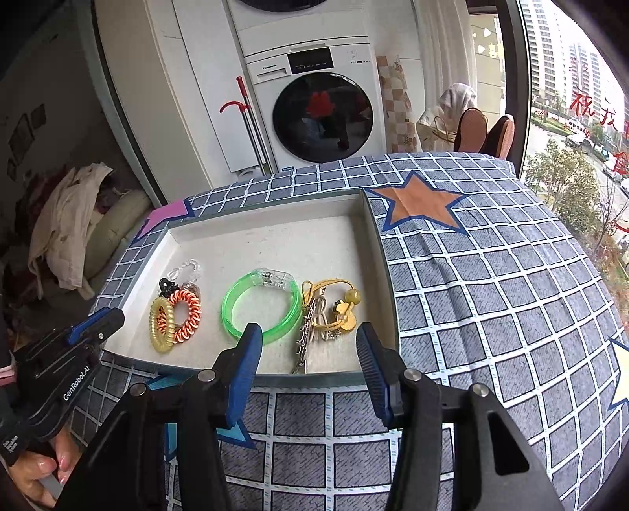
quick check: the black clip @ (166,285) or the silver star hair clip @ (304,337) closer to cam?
Closer: the silver star hair clip

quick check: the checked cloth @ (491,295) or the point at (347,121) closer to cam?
Closer: the checked cloth @ (491,295)

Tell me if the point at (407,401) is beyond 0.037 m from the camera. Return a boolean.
True

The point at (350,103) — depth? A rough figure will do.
96 cm or so.

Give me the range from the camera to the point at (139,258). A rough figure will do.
Depth: 36 cm.

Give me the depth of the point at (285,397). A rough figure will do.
Roughly 16 cm.

